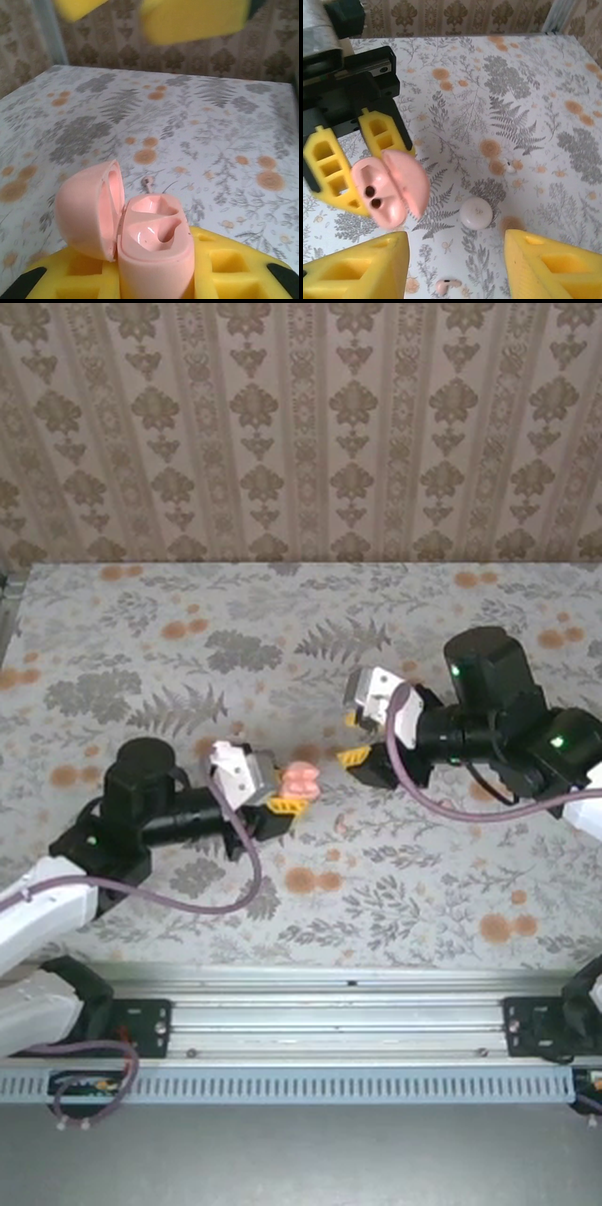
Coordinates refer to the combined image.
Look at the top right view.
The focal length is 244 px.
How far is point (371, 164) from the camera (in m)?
0.15
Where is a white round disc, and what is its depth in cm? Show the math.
Location: (475, 212)
Endpoints: (464, 202), (488, 226)
Size in the image = sqrt((488 - 464)^2 + (226 - 202)^2) = 34 px
True size ≈ 4.9 cm
Distance = focal length * true size / size in the image = 244 * 4.9 / 34 = 35.2 cm
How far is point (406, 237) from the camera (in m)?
0.09
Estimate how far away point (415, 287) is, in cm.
30.9
